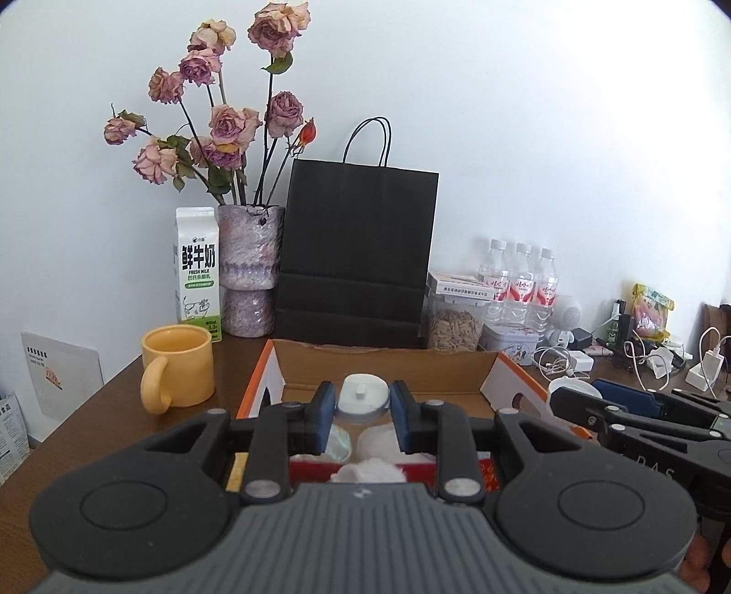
Q: Ignore everything else; how wide is the small white flip-top cap? Give it in meters.
A: 0.019 meters.
Q: In this picture, how far from the camera is the yellow mug?
a. 0.852 meters b. 0.547 meters c. 0.351 meters
A: c.
Q: Please report the distance between the lens and the black paper bag.
a. 0.290 meters b. 0.145 meters c. 0.577 meters
A: c.
Q: Length of the straight line joining the small white flip-top cap located at (362, 399) and the yellow mug located at (178, 371)?
a. 0.176 meters b. 0.100 meters c. 0.312 meters d. 0.551 meters
A: c.
Q: Where along the depth axis is the small white flip-top cap, counting from the camera?
a. 0.060 meters b. 0.129 meters
A: b.
